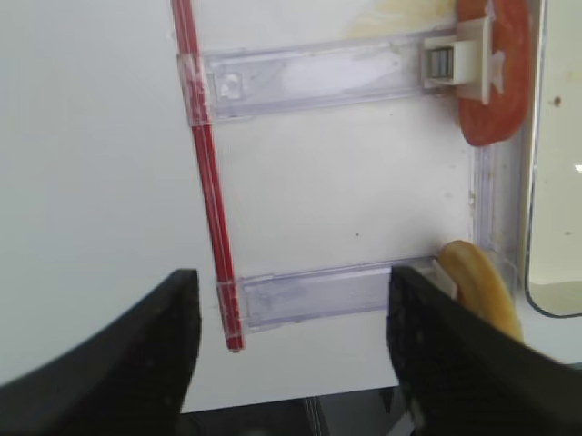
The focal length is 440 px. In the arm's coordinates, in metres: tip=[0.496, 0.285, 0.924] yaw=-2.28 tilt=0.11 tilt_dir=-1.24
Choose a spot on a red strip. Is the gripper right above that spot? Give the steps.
Red strip: pixel (223, 253)
Spot straight below the gripper: (277, 171)
Gap right in the picture ≈ -0.035 m
Gap up in the picture ≈ -0.054 m
Picture right, in the arm's axes = (cos(yaw), sin(yaw)) = (cos(-2.28), sin(-2.28)) = (-0.651, -0.759)
Picture up, in the arm's axes = (-sin(yaw), cos(yaw)) = (0.759, -0.651)
Move = gap right × picture right + gap up × picture up = -0.035 × (-0.651, -0.759) + (-0.054) × (0.759, -0.651) = (-0.018, 0.062) m
Target = tip + move = (0.496, 0.285) + (-0.018, 0.062) = (0.478, 0.347) m
Length of the move = √((-0.018)² + 0.062²) = 0.065 m
Lined up (within 0.02 m)? 0.065 ≥ 0.02, so no
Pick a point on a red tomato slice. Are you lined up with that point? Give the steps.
Red tomato slice: pixel (492, 123)
Spot straight below the gripper: (277, 171)
Gap right in the picture ≈ 0.103 m
Gap up in the picture ≈ 0.034 m
Picture right, in the arm's axes = (cos(yaw), sin(yaw)) = (cos(-2.28), sin(-2.28)) = (-0.651, -0.759)
Picture up, in the arm's axes = (-sin(yaw), cos(yaw)) = (0.759, -0.651)
Move = gap right × picture right + gap up × picture up = 0.103 × (-0.651, -0.759) + 0.034 × (0.759, -0.651) = (-0.041, -0.100) m
Target = tip + move = (0.496, 0.285) + (-0.041, -0.100) = (0.455, 0.185) m
Length of the move = √((-0.041)² + (-0.100)²) = 0.108 m
Lined up (within 0.02 m)? 0.108 ≥ 0.02, so no
